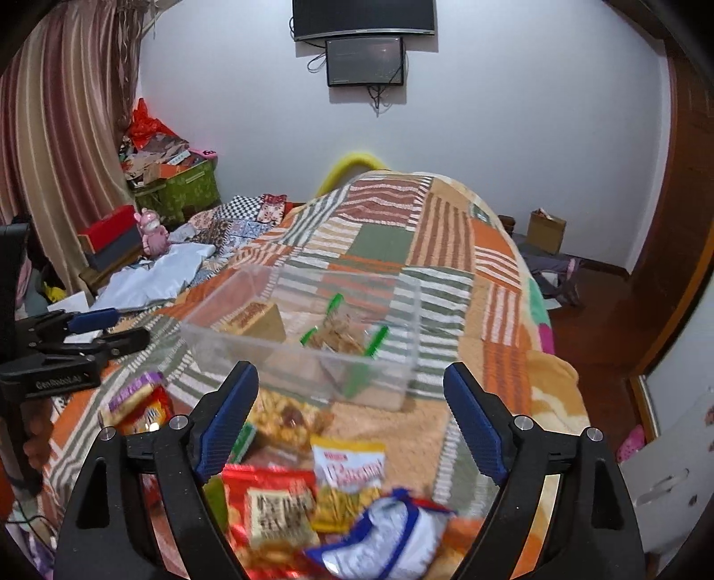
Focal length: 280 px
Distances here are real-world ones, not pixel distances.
- Please give distance of pixel x=136, y=332 from pixel x=161, y=356. Round it. Tell me briefly.
- Estimated: 0.20 m.
- Pixel x=251, y=218 vs pixel x=181, y=426: is the first one farther from the camera?
- yes
- What is the depth value of pixel x=331, y=264? Round it. Tell me briefly.
- It's about 0.47 m away.
